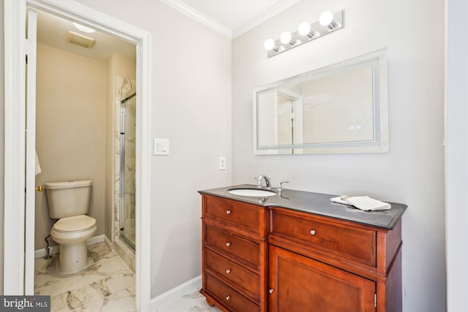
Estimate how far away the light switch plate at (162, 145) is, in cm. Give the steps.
Edges: (161, 138), (161, 155)
Physical size ≈ 13.0 cm
Apparent size = 155 − 138 = 17 px
Focal length ≈ 210 px
Distance = focal length × physical size ÷ apparent size = 210 × 13.0 ÷ 17 = 160.6 cm
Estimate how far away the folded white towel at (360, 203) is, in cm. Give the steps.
Edges: (331, 201), (388, 202)
Physical size ≈ 27.8 cm
Apparent size = √((388 − 331)² + (202 − 201)²) = 57 px
Distance = focal length × physical size ÷ apparent size = 210 × 27.8 ÷ 57 = 102.4 cm
